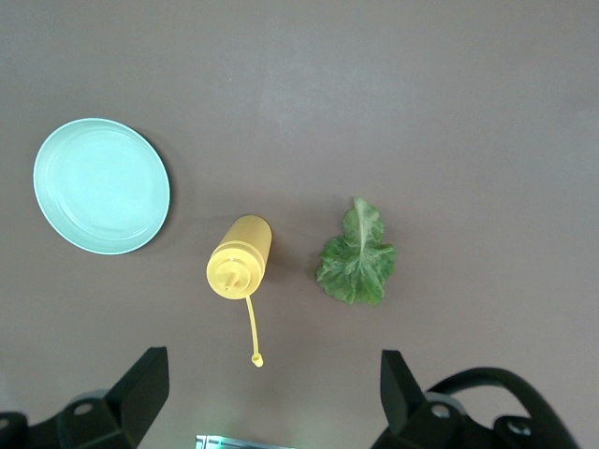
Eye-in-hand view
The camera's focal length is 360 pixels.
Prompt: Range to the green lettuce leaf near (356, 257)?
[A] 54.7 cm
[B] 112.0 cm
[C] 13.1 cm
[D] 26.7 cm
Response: [A]

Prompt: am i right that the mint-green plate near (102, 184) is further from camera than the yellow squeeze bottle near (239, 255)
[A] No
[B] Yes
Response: [B]

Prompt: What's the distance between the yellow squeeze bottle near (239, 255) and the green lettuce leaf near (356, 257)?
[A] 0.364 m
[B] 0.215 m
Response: [B]

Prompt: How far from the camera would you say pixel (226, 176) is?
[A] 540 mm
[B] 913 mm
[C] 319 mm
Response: [A]

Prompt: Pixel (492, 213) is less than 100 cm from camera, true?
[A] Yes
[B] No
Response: [A]

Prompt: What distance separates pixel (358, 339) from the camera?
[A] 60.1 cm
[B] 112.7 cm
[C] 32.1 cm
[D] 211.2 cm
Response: [A]

